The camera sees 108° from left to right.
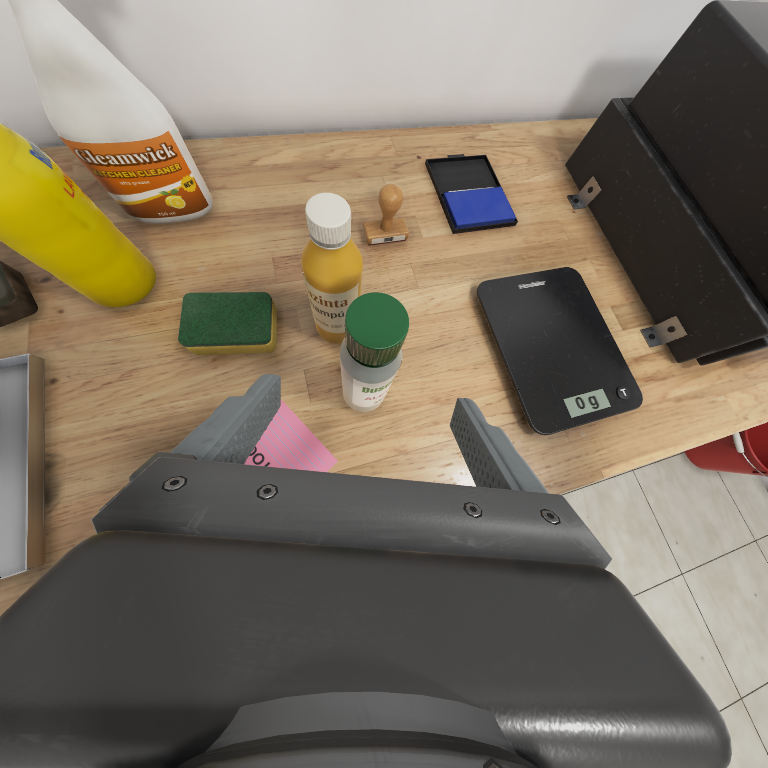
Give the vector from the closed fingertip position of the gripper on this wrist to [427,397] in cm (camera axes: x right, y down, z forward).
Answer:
(6.3, 0.7, 18.4)

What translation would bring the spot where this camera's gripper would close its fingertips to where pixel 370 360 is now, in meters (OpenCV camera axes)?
(0.000, -0.026, 0.020)

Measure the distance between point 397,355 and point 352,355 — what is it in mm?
32

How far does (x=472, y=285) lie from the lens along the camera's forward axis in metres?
0.404

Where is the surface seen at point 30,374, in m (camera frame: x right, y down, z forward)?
(-0.365, -0.010, 0.288)

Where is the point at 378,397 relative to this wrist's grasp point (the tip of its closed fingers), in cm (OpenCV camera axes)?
(0.3, 0.3, 10.5)

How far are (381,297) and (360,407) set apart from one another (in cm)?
15.3

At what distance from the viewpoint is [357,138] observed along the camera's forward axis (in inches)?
18.14

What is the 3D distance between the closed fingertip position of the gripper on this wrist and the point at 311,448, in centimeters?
17.8

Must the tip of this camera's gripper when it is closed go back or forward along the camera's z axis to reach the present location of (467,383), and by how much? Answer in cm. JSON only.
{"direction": "forward", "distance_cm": 19.6}

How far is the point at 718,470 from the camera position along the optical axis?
4.279 feet

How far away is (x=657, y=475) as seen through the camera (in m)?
1.334

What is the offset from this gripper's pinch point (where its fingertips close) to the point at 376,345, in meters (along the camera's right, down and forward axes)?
(0.004, -0.033, 0.003)

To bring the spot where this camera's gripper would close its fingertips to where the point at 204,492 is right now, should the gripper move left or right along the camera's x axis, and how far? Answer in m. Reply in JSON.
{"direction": "left", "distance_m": 0.032}

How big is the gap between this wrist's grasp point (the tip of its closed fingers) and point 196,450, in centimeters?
9.0

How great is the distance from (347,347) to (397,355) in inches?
1.43

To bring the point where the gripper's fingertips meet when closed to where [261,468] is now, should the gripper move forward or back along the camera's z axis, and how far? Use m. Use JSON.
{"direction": "back", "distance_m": 0.091}

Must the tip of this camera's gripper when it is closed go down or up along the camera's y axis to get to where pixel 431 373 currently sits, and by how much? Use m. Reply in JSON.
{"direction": "up", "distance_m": 0.024}

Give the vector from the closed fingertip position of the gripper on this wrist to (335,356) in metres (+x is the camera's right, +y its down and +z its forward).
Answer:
(-0.052, -0.045, 0.185)

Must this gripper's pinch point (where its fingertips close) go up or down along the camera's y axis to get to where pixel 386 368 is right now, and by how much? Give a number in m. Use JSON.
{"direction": "up", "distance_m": 0.022}
